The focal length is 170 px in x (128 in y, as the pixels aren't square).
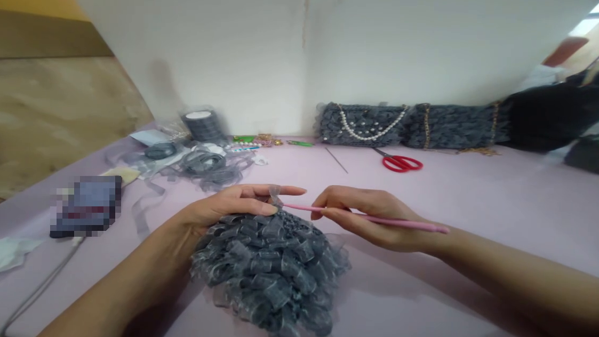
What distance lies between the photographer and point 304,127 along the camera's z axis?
20.72 inches

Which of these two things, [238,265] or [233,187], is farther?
[233,187]

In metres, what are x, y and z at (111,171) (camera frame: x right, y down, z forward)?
(-0.463, 0.009, 0.337)

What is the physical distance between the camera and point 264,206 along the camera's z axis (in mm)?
176

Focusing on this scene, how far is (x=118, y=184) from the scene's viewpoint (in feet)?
1.061

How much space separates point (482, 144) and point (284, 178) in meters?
0.546

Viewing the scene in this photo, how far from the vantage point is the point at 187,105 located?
449mm

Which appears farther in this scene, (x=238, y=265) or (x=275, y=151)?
(x=275, y=151)

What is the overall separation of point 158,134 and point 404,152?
29.44 inches

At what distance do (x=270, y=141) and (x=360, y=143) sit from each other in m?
0.267

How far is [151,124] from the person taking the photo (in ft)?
1.593

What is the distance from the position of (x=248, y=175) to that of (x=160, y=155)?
27.7cm

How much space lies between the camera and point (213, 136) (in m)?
0.473

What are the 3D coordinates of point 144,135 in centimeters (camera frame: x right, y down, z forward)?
(-48.2, -13.8, 45.0)

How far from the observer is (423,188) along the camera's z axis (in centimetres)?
37.6

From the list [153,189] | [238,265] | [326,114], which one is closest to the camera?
[238,265]

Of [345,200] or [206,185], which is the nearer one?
[345,200]

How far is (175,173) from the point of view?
1.231 ft

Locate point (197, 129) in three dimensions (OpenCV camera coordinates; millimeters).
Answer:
(-293, -149, 443)

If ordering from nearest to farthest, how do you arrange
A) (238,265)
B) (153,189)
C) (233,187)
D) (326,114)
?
(238,265)
(233,187)
(153,189)
(326,114)

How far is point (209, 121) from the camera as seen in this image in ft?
1.465

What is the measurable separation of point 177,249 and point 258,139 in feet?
1.422

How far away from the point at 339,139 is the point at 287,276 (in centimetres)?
46.9
